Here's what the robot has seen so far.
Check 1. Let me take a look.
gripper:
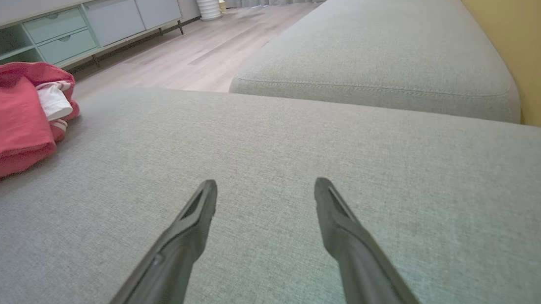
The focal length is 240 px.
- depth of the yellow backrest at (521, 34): 48.3 cm
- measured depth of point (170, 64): 188.1 cm
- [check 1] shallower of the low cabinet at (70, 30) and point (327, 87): point (327, 87)
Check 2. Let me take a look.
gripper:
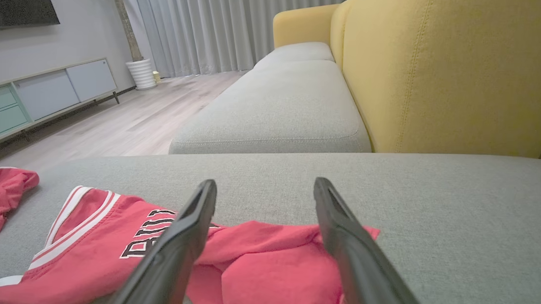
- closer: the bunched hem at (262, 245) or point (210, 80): the bunched hem at (262, 245)
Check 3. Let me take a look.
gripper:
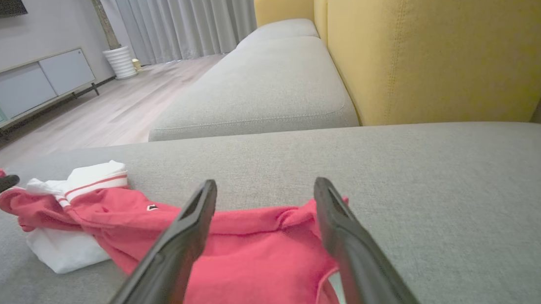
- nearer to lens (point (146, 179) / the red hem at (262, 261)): the red hem at (262, 261)
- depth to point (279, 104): 60.6 cm
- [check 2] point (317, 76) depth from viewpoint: 105.6 cm
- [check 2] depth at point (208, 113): 77.8 cm
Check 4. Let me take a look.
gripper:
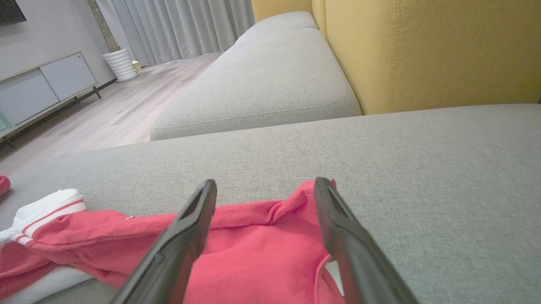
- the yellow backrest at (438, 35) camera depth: 41.2 cm
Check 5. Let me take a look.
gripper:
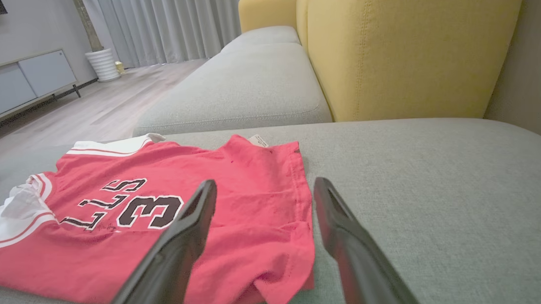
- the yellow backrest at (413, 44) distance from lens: 46.5 cm
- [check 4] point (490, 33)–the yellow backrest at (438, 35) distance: 7.8 cm
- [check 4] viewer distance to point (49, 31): 245.1 cm
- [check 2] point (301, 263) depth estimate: 18.6 cm
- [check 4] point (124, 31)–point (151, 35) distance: 43.4 cm
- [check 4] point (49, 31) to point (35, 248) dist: 340.0 cm
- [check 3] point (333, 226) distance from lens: 8.2 cm
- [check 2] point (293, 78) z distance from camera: 103.6 cm
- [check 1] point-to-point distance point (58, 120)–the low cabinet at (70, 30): 202.3 cm
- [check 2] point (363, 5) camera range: 91.7 cm
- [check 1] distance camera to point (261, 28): 246.0 cm
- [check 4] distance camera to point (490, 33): 39.6 cm
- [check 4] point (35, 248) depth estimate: 18.4 cm
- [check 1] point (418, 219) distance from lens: 16.0 cm
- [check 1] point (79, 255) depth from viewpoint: 17.0 cm
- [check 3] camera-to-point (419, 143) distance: 34.0 cm
